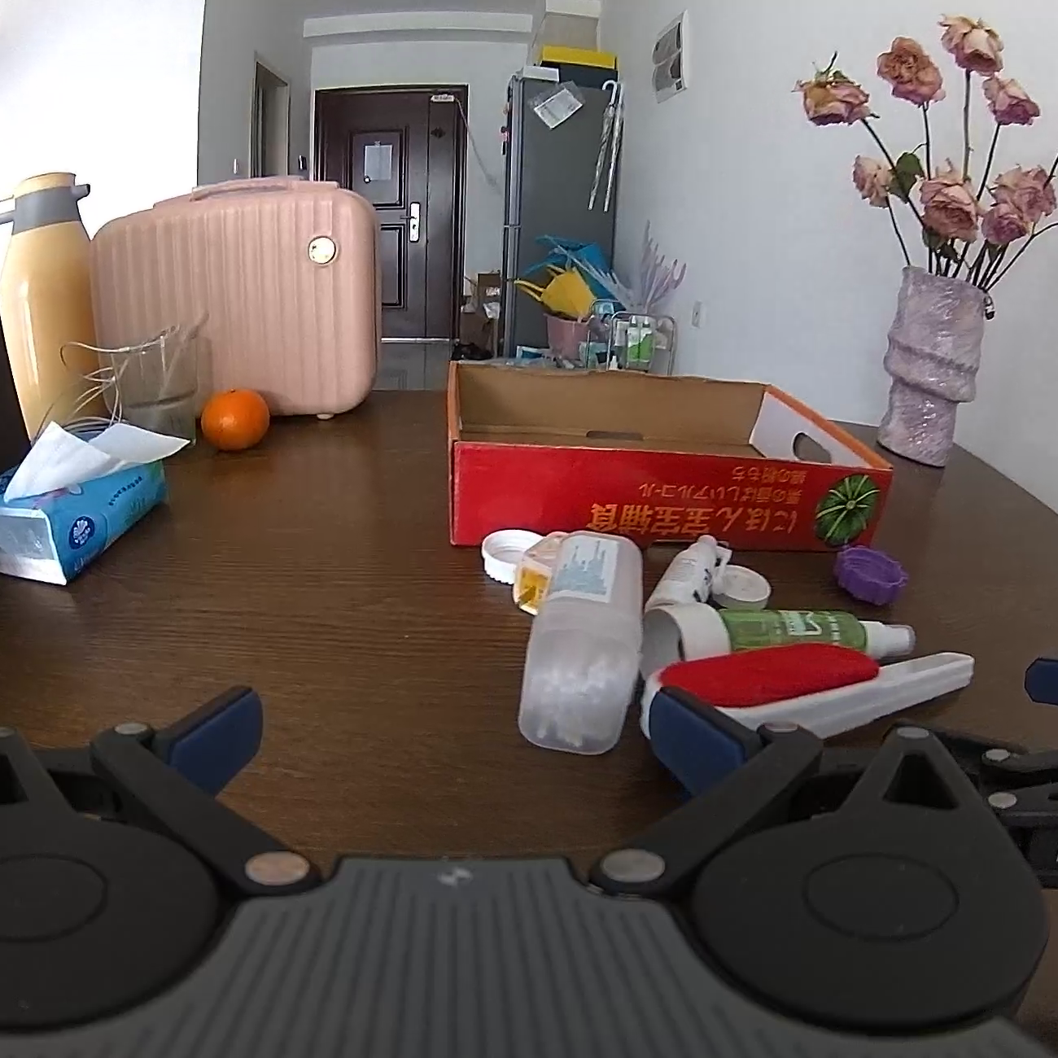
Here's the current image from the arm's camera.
Would the tissue pack need a longer hook than the white bottle at <586, 637> to pull it in to the camera? Format: JSON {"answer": "yes"}
Going to the white bottle at <586, 637> after the tissue pack, would the gripper head right or left? Format: JSON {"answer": "right"}
If someone at the camera is told to take the leftmost of the two, which do they pick, the tissue pack or the white cap at <740, 589>? Format: JSON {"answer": "the tissue pack"}
Which border of the image, right or left, is farther from the pink case at <233, 255>? Format: JSON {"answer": "right"}
